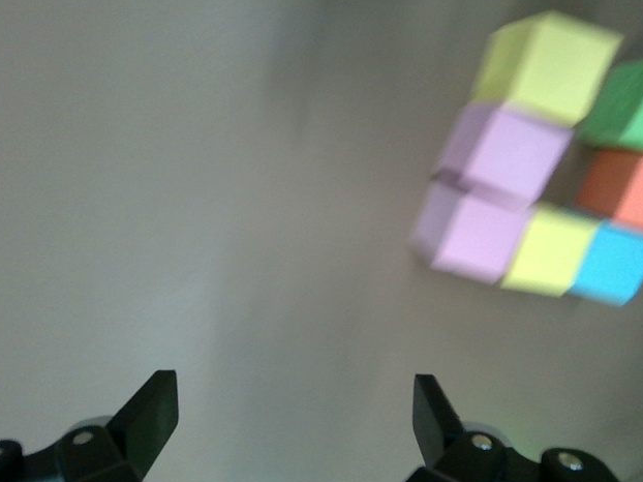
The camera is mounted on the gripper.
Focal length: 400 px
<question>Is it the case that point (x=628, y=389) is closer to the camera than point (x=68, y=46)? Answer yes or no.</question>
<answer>No.</answer>
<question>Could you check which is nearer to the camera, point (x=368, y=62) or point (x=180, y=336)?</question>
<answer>Point (x=368, y=62).</answer>
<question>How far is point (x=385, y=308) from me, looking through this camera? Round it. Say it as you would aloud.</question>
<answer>Thirty-nine centimetres.</answer>
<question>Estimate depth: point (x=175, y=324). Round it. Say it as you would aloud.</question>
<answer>Thirty-seven centimetres.</answer>
